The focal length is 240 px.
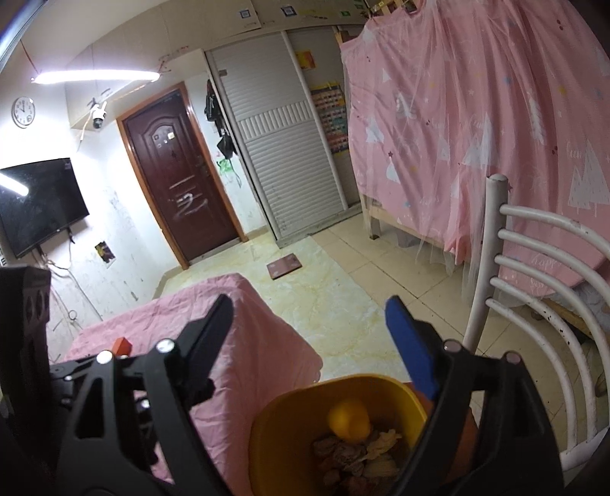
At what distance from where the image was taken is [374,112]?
121.7cm

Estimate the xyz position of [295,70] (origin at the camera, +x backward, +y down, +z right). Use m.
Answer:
(-1.713, -1.530, -0.126)

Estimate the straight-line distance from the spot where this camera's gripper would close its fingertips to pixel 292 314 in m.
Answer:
1.313

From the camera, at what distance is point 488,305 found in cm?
25.8

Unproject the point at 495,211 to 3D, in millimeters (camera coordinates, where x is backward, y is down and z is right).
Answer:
(-221, -36, 230)

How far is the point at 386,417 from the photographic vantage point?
303 mm

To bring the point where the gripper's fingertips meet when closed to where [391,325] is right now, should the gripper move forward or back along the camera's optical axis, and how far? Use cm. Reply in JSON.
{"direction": "back", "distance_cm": 2.4}

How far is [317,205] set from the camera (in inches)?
87.22

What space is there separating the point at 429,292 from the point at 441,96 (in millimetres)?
996

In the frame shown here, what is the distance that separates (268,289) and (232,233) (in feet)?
4.153

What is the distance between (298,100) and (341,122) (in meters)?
0.477

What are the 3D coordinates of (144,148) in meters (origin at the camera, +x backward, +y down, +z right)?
(-2.062, -1.053, -1.894)

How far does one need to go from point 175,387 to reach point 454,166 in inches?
43.70

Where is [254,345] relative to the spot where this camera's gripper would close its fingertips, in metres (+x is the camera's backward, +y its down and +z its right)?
(-0.179, 0.114, -0.080)

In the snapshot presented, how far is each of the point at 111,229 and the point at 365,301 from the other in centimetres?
232.3

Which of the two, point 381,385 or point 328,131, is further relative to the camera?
point 328,131

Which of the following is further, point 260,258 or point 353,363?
point 260,258

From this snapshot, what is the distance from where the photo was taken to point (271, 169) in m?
1.965

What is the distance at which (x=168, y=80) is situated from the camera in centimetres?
168.4

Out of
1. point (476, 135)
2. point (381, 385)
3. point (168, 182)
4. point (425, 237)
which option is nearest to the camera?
point (381, 385)

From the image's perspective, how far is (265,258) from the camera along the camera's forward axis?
2154 mm

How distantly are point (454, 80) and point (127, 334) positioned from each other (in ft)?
4.362

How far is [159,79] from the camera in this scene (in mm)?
1540

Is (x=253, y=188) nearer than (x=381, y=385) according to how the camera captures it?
No

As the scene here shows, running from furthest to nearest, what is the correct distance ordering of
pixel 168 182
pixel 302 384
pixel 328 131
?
pixel 168 182
pixel 328 131
pixel 302 384

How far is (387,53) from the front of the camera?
93.0 centimetres

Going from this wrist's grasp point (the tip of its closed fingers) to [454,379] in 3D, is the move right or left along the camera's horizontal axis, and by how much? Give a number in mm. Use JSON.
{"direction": "right", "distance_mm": 46}
